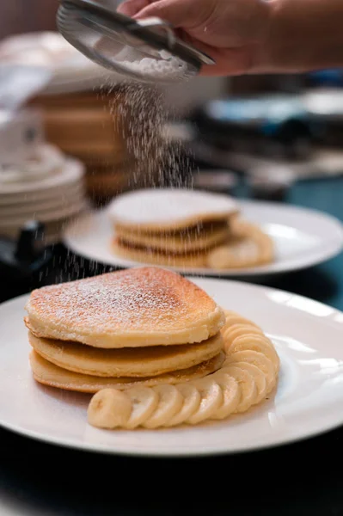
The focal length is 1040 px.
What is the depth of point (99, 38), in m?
0.67
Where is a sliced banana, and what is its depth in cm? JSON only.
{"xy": [256, 347], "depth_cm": 67.2}
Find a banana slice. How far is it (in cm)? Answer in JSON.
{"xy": [256, 362], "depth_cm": 65.4}
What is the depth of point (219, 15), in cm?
80.5
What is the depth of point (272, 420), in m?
0.60
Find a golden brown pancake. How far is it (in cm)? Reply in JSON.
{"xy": [125, 310], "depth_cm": 64.7}
